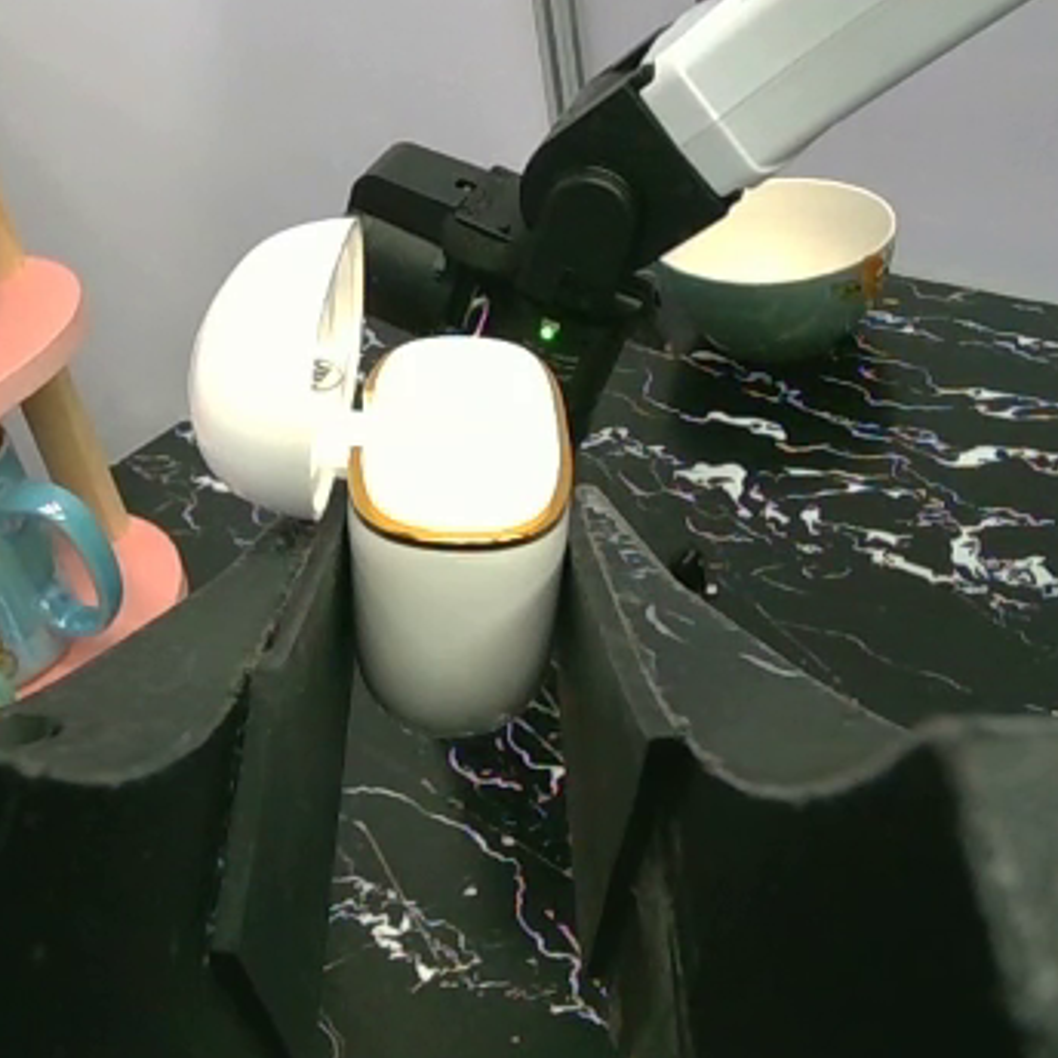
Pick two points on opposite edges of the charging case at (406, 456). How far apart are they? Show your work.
Real size ≈ 5.6 cm
Edges: (256, 248), (546, 649)
Apparent size = √((546 - 256)² + (649 - 248)²) = 495 px
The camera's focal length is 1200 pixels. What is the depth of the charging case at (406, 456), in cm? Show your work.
Distance = focal length × real size / apparent size = 1200 × 5.6 / 495 = 13.6 cm
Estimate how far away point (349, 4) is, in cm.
86.0
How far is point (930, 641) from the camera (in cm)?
54.6
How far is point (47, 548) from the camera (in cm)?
55.7
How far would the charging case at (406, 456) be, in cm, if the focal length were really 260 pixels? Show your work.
Distance = focal length × real size / apparent size = 260 × 5.6 / 495 = 2.9 cm
